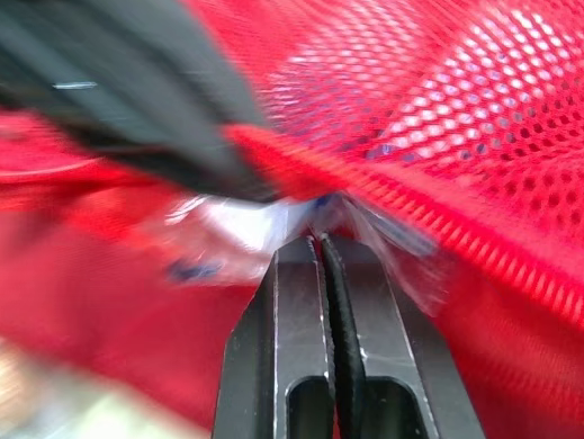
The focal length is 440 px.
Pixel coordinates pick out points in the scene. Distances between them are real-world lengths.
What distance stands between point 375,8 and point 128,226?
103mm

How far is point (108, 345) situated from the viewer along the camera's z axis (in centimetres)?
12.3

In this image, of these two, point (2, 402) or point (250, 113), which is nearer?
point (250, 113)

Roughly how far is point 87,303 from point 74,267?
0.047ft

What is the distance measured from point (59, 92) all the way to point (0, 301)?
90mm

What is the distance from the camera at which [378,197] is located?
0.246ft

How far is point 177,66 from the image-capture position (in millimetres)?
81

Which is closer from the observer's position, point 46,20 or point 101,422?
point 46,20

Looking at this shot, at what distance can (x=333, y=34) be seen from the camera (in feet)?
0.427

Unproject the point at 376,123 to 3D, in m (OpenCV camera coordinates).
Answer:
(0.020, -0.023, 0.105)

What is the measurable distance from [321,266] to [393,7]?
0.324 ft

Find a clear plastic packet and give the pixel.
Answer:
(246, 224)

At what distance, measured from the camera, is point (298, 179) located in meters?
0.080

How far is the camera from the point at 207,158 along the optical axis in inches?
3.08

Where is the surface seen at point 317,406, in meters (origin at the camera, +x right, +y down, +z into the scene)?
(0.003, 0.025, 0.058)

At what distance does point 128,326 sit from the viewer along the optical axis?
0.124 m

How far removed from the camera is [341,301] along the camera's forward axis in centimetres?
7.1
